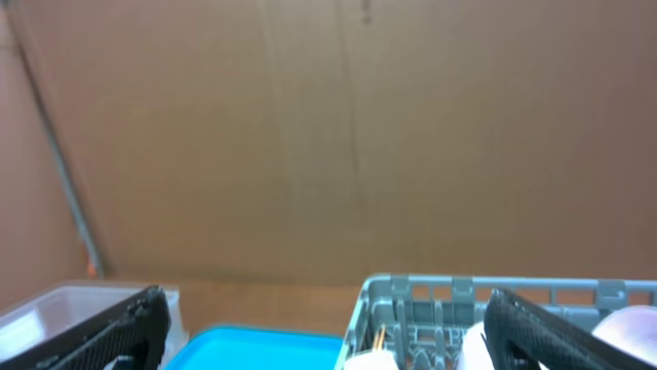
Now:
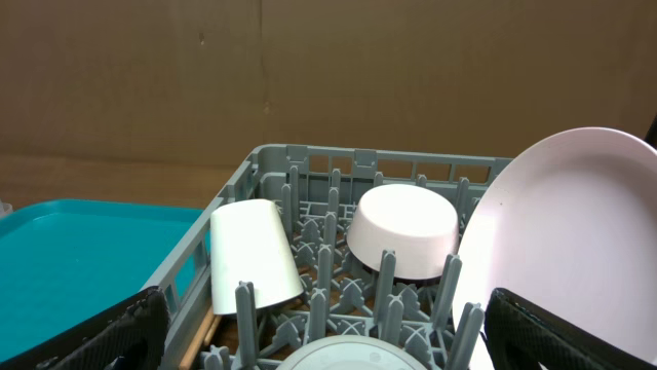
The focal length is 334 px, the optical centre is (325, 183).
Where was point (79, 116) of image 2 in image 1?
[222, 249]
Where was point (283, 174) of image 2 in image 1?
[390, 302]
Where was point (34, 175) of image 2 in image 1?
[194, 300]
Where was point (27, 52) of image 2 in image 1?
[191, 208]
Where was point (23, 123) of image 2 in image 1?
[185, 257]
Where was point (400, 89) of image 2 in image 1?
[487, 209]
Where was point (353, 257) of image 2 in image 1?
out of view
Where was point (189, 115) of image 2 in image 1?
[304, 244]
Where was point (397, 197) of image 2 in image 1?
hidden
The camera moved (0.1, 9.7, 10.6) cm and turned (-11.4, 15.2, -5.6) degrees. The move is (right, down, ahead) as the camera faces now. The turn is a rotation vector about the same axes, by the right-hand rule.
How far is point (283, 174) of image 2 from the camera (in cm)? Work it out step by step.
Match in image 1: (390, 302)
Lens distortion: small
Corrected for the turn = (390, 302) rotated by (11.4, -15.2, 5.6) degrees = (291, 231)
Parallax in y = 231 - 174 = 57 px
Pixels from centre = 231 - 183 = 48 px
Depth = (focal length × move down - pixels from centre × move ahead) / parallax = (334 × 9.7 - 48 × 10.6) / 57 = (3239.8 - 508.8) / 57 = 2731 / 57 = 47.9 cm
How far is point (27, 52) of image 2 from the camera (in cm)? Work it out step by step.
Match in image 1: (191, 208)
Lens distortion: small
Corrected for the turn = (191, 208) rotated by (11.4, -15.2, 5.6) degrees = (72, 119)
Parallax in y = 119 - 52 = 67 px
Pixels from centre = 119 - 183 = -64 px
Depth = (focal length × move down - pixels from centre × move ahead) / parallax = (334 × 9.7 - (-64) × 10.6) / 67 = (3239.8 - (-678.4)) / 67 = 3918.2 / 67 = 58.5 cm
